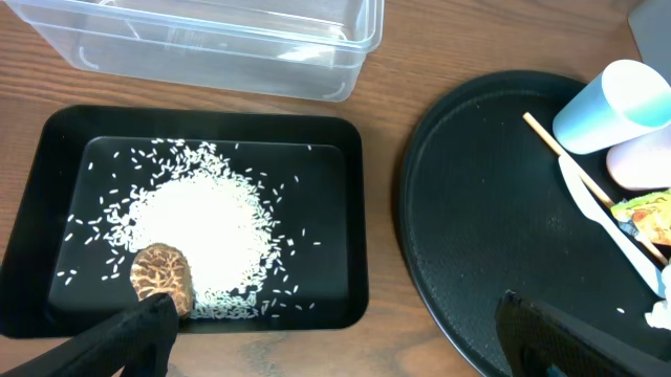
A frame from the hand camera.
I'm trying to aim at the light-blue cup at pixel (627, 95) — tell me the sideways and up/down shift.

300 millimeters to the right and 5 millimeters up, roughly.

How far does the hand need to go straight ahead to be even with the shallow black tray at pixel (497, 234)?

218 millimeters more.

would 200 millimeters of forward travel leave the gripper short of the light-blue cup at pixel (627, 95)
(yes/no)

Yes

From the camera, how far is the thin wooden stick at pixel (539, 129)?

About 389 millimeters from the camera.

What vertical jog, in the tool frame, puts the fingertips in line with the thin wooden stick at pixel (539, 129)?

The TCP, moving up or down in the end effector's frame to center on the thin wooden stick at pixel (539, 129), needs to go 37 millimeters down.

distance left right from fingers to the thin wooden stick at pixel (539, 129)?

231 millimeters to the right, more or less.

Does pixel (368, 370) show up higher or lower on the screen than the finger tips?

Pixel (368, 370) is lower in the shot.

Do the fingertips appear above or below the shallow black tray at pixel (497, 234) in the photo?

The fingertips appear below the shallow black tray at pixel (497, 234) in the photo.

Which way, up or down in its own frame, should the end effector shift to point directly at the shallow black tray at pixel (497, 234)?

To aim directly at the shallow black tray at pixel (497, 234), the end effector must shift, in its own frame, down.

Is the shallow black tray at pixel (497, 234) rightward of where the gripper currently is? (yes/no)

Yes

